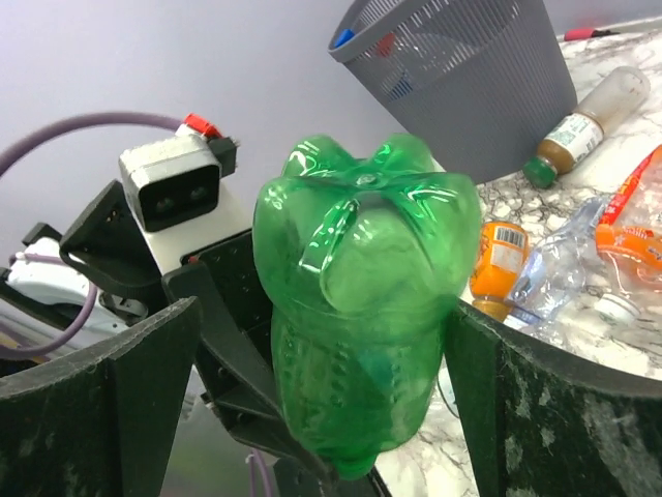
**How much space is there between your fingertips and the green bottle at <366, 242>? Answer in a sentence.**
From the end effector fingertips to the green bottle at <366, 242> it is 6cm.

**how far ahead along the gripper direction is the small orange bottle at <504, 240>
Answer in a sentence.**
Along where the gripper points, the separation between its tips and the small orange bottle at <504, 240> is 23cm.

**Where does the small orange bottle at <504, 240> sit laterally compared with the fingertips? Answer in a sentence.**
The off-center distance of the small orange bottle at <504, 240> from the gripper centerline is 20cm to the right.

